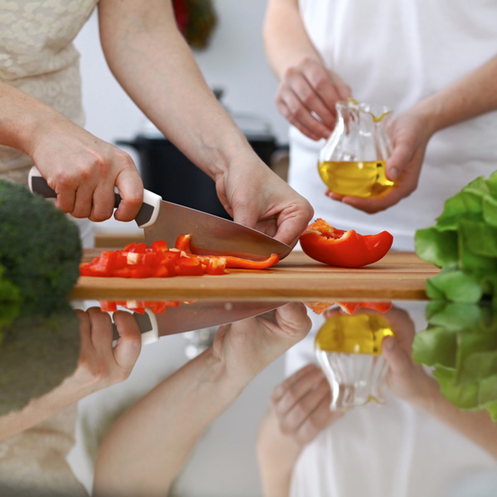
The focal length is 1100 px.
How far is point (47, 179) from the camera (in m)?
1.080
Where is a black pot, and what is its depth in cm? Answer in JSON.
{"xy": [184, 172], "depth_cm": 226.7}
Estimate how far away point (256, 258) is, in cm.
114.4
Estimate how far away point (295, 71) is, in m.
1.380
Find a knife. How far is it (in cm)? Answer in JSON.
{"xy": [187, 221], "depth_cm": 113.9}
